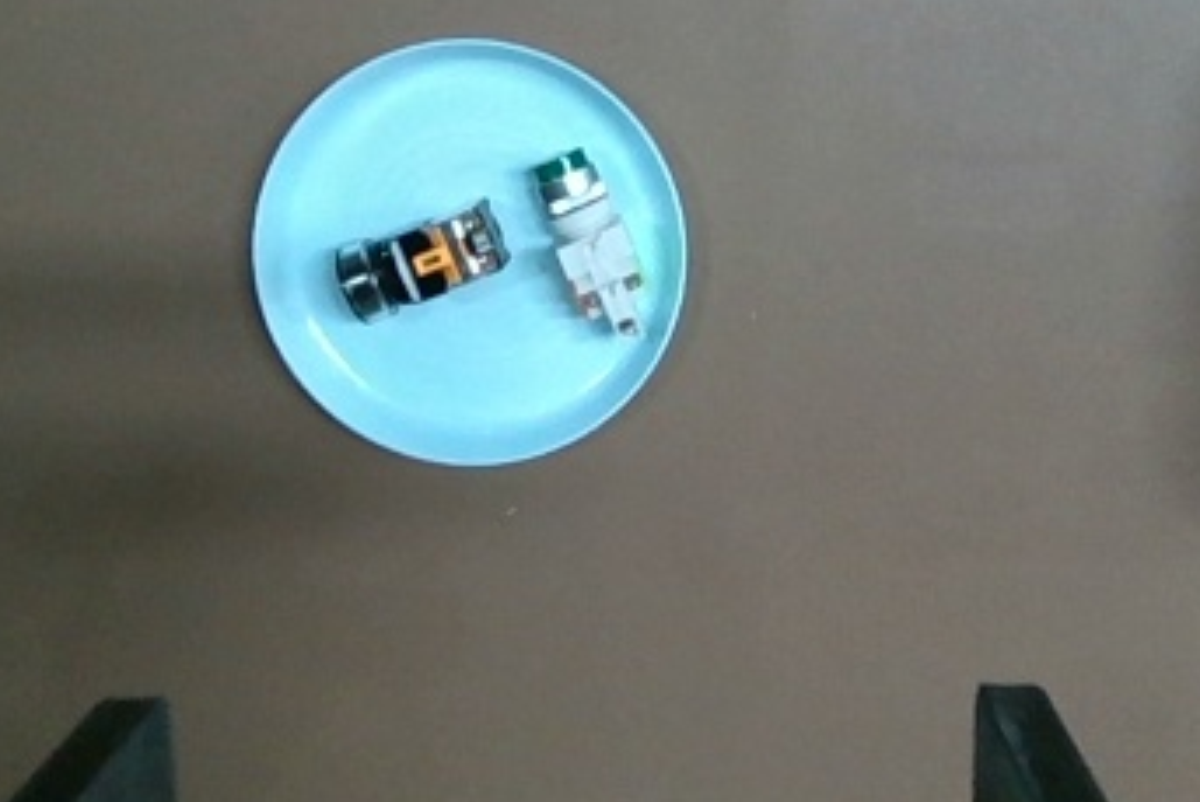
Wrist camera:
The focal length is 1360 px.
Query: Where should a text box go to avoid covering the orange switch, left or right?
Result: right
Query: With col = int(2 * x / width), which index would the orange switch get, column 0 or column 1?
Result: column 0
